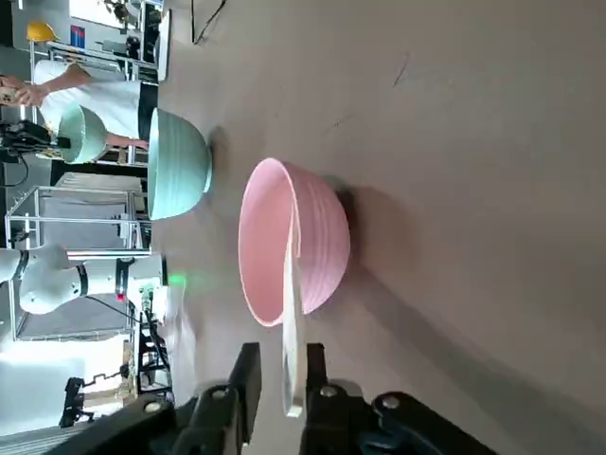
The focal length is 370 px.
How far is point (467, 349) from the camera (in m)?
0.178
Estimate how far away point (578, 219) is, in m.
0.136
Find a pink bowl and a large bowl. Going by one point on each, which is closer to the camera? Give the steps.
Pink bowl: at (278, 185), depth ≈ 29.5 cm
Large bowl: at (180, 166), depth ≈ 59.3 cm
Depths: 29.5 < 59.3
Answer: pink bowl
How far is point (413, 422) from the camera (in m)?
0.093
